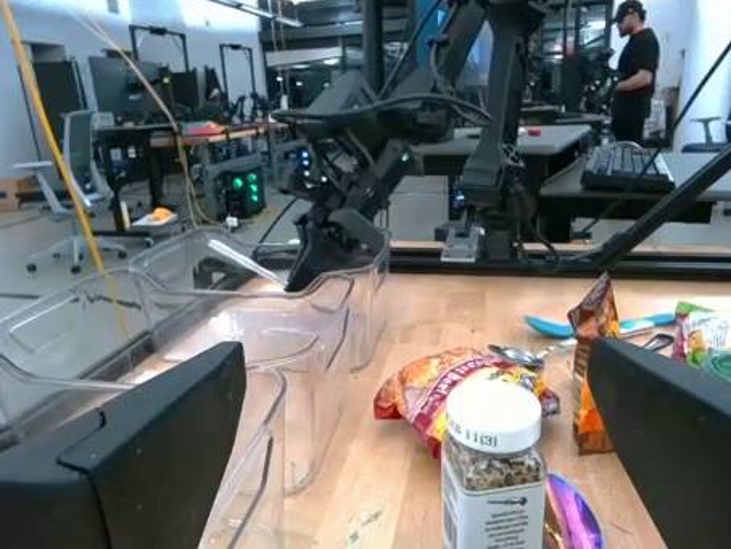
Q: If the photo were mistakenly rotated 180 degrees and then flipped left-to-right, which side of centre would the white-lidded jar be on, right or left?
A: right
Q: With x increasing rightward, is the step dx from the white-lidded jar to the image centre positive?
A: no
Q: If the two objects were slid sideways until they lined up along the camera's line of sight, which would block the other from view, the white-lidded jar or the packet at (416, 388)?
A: the white-lidded jar
